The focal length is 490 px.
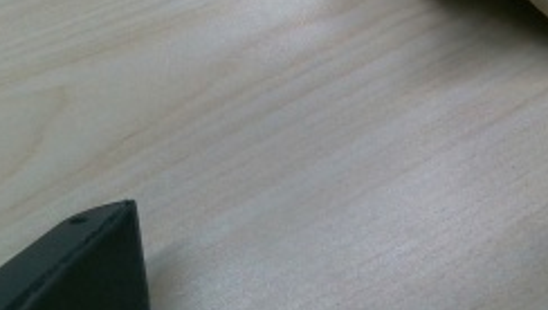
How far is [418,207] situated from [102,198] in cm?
7.3

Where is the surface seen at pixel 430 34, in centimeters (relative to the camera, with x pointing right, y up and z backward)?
(4.4, 3.4, -13.5)

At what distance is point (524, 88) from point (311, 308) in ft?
0.265

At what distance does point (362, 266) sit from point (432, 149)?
3.5 centimetres

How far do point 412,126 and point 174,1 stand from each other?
7.8cm

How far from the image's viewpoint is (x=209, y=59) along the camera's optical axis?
135 mm

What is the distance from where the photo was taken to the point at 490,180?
0.111 m

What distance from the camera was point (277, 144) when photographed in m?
0.120

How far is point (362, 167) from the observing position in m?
0.115

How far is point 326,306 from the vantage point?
0.099 metres

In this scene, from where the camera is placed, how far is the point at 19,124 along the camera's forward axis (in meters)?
0.127

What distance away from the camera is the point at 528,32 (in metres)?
0.134

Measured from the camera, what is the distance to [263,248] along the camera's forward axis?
107 mm

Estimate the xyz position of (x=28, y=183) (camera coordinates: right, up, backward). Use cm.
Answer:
(-5.6, -0.7, -11.8)

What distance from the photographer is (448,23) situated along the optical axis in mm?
137

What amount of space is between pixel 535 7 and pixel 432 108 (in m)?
0.051

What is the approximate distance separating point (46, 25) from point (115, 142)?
1.83 inches

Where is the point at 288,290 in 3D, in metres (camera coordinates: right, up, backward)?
(0.003, -0.029, -0.101)

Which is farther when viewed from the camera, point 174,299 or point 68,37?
point 68,37
